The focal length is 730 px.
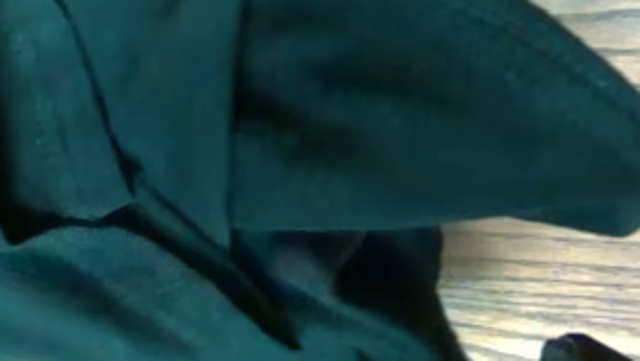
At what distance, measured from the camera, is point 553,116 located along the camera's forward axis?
0.18 metres

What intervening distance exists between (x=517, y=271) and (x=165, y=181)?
11.8cm

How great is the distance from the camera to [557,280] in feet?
0.79

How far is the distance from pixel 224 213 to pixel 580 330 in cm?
13.1

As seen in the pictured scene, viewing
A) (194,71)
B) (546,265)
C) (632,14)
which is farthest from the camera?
(546,265)

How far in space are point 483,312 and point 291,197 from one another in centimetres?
9.7

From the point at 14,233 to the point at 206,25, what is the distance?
7.5 centimetres

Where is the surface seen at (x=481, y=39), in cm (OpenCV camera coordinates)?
(3.6, -3.2, 17.1)

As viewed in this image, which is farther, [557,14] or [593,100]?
[557,14]

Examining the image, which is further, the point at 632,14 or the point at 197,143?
the point at 632,14

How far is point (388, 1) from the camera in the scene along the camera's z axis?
170 millimetres

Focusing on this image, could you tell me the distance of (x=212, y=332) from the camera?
19.9 cm

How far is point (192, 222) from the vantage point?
18.2 cm

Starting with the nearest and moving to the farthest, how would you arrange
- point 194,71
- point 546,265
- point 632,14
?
1. point 194,71
2. point 632,14
3. point 546,265

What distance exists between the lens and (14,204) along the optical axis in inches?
7.26

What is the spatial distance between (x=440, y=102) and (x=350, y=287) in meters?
0.05

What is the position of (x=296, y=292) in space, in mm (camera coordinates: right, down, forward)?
(-7, 28, 190)

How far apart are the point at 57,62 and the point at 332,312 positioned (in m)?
0.09

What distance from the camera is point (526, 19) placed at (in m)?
0.17

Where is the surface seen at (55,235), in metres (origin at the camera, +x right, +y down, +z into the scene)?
(-0.069, 0.015, 0.185)

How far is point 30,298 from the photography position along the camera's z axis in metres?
0.20

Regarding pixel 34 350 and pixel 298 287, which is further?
pixel 34 350

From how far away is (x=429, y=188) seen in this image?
0.18 m
